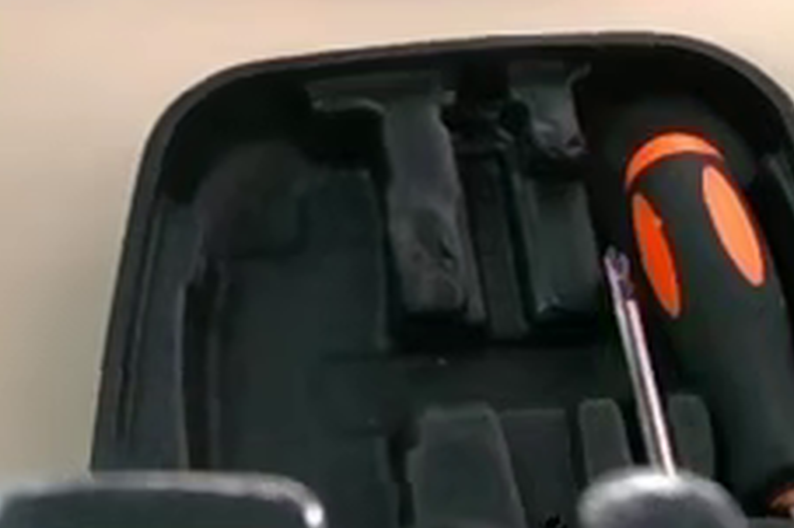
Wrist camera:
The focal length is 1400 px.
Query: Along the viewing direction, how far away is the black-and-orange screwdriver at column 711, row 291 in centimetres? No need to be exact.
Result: 26
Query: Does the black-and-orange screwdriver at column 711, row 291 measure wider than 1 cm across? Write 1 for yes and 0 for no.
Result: 1
